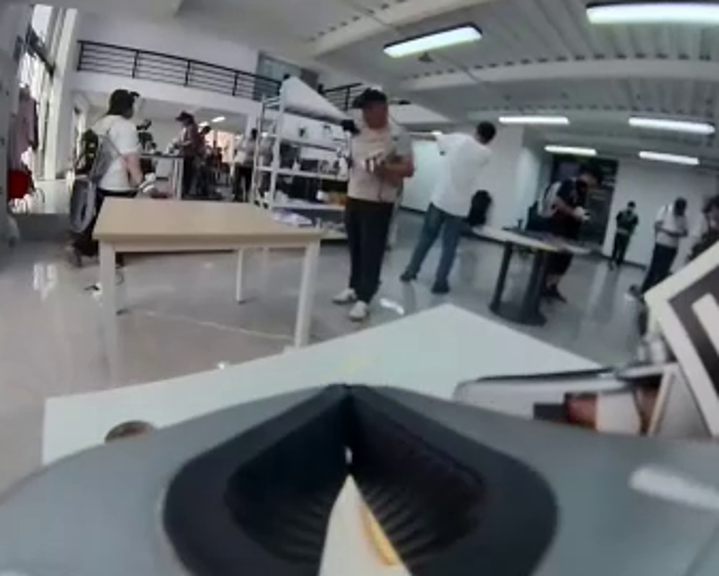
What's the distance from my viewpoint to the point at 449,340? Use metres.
0.60
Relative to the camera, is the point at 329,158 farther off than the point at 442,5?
Yep.
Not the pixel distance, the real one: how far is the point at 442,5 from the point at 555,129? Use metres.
3.68
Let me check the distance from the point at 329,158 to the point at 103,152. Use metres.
2.52
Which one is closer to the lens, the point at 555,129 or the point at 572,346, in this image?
point at 572,346
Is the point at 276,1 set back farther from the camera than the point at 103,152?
Yep.
